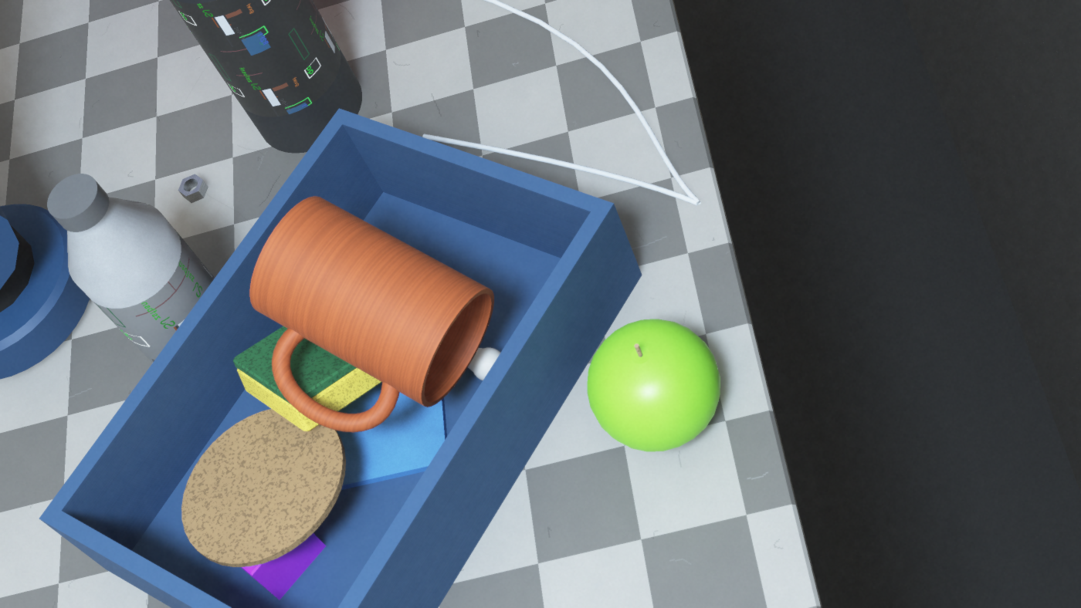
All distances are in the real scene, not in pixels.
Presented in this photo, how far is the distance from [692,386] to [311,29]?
1.171 ft

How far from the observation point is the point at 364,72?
3.485ft

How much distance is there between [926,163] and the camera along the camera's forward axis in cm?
171.6

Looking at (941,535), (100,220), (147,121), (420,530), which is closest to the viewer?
(420,530)

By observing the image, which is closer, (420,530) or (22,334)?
(420,530)

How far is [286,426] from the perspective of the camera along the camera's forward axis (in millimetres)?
871

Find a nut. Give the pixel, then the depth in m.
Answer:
(189,185), 1.045 m

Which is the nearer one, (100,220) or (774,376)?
(100,220)

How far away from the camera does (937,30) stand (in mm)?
1620

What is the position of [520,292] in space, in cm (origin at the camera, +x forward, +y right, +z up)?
(92.7, -1.2, 0.7)

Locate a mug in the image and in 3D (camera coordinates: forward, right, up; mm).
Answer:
(366, 309), at (804, -91, -3)

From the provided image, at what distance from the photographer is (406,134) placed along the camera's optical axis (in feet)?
3.019

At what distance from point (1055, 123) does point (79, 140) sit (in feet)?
2.346

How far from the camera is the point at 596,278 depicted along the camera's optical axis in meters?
0.865

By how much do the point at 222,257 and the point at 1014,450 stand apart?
2.825ft

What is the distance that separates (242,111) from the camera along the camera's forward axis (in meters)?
1.074

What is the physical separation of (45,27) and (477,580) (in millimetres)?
604

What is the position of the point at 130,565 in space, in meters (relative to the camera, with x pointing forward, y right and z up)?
(0.813, -0.216, -0.138)

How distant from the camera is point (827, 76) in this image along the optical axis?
1816mm
